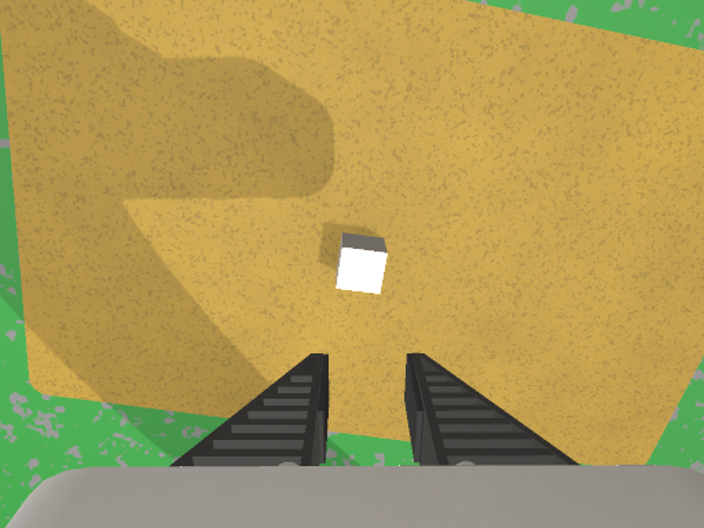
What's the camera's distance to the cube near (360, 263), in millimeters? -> 243 mm
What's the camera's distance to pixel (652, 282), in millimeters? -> 275 mm
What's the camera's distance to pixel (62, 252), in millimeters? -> 261 mm
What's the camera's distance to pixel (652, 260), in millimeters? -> 270 mm
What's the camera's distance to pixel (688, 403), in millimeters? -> 309 mm
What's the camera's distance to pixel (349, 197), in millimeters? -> 253 mm
